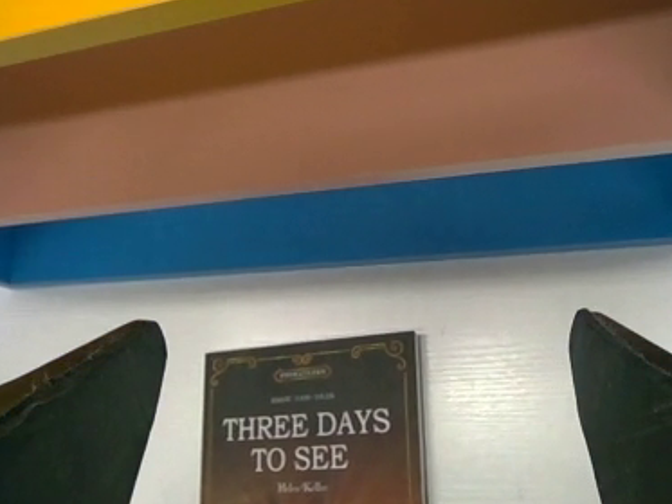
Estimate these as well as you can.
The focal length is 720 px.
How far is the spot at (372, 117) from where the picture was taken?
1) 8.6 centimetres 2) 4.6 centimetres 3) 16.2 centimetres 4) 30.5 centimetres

4)

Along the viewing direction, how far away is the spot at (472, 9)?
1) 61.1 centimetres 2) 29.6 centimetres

2)

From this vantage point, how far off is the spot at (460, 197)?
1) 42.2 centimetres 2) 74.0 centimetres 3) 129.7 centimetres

1)

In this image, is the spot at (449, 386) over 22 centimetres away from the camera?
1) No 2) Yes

2)

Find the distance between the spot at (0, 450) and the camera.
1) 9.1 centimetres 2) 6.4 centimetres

1)

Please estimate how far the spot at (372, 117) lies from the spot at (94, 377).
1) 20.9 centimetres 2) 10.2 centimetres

1)

